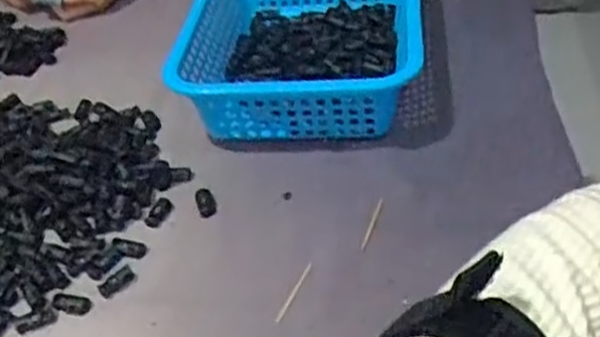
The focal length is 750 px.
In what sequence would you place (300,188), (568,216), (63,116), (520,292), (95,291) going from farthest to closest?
1. (63,116)
2. (300,188)
3. (95,291)
4. (568,216)
5. (520,292)

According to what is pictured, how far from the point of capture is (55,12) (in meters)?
0.888

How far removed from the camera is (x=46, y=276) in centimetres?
57.4

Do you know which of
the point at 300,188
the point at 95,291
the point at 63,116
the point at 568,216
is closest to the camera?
the point at 568,216

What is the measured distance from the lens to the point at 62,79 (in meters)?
0.829

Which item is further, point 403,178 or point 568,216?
point 403,178

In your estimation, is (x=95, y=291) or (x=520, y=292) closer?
(x=520, y=292)

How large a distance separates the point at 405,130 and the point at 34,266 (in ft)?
1.096

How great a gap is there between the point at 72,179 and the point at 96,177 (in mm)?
19

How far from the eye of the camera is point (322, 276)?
0.559m

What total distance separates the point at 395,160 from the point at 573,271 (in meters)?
0.383

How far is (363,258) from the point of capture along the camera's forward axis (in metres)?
0.571

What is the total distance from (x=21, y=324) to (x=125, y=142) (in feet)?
0.660

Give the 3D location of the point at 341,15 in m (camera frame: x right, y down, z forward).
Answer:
(0.044, -0.163, 0.791)

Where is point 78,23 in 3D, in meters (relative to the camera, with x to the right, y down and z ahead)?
(-0.262, -0.171, 0.878)

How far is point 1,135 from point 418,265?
1.314 feet

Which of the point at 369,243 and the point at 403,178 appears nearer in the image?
the point at 369,243

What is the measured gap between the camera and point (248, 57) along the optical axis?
0.760 metres

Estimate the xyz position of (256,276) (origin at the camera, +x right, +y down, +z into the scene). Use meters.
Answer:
(-0.033, 0.081, 0.563)

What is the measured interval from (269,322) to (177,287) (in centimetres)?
8.1

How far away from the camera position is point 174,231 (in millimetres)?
598

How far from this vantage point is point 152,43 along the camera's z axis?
798 mm

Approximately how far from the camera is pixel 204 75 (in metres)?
0.691
